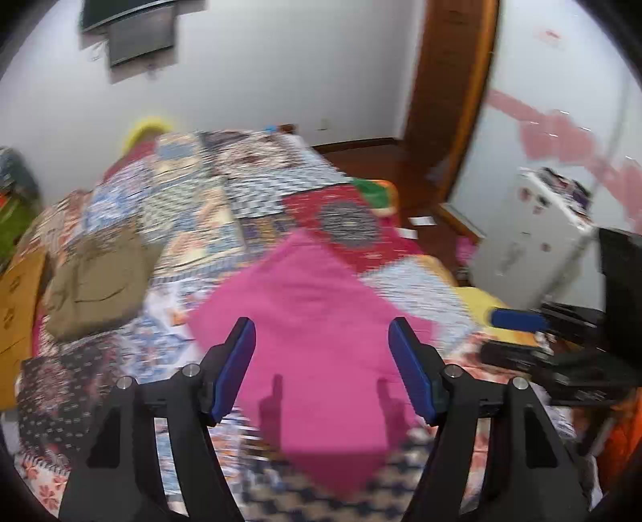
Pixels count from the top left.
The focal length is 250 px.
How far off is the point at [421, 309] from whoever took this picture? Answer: 30.0 cm.
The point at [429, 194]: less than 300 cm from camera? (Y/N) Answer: Y.
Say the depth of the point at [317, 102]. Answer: 153.6 cm.
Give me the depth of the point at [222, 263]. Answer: 32.6 cm.
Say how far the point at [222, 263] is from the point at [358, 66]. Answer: 187.8 cm.
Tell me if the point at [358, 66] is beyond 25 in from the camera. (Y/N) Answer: Y.
